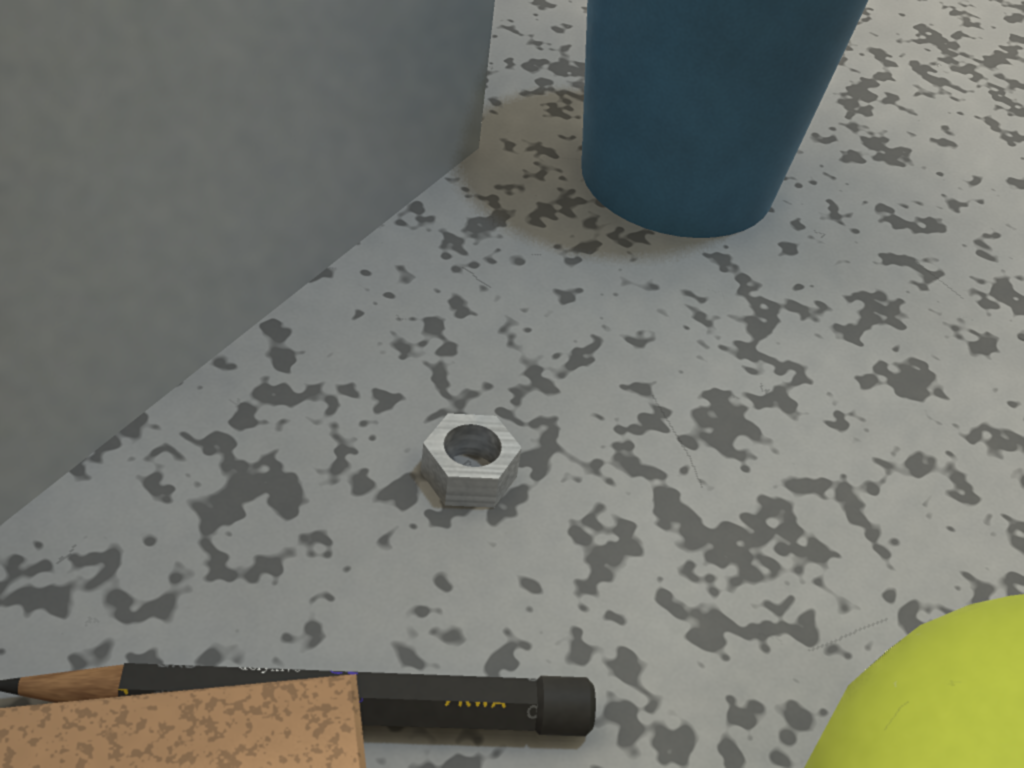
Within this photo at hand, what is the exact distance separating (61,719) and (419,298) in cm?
15.3

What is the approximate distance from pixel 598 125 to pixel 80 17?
140 millimetres

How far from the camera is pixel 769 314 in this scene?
28.5 cm

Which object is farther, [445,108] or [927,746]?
[445,108]

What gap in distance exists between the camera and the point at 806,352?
27.7 cm

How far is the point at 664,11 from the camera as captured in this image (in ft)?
0.852

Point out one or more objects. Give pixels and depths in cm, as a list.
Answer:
- pencil (377,694): 19.4 cm

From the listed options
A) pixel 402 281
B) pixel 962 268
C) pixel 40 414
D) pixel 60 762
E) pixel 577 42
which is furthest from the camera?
pixel 577 42

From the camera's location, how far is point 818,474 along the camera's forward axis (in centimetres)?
25.0

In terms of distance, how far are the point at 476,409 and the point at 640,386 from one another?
0.036m

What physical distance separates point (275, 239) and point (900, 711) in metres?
0.158

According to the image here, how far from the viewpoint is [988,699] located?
0.143 metres

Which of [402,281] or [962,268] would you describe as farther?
[962,268]

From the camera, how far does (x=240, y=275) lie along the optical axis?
0.251 meters

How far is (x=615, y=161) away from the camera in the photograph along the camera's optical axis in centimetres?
29.6

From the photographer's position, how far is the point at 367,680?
195mm

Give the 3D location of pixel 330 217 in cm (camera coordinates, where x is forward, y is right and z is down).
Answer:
(27.1, -3.9, -3.6)

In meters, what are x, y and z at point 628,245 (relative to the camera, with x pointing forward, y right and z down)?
(0.298, 0.028, -0.033)
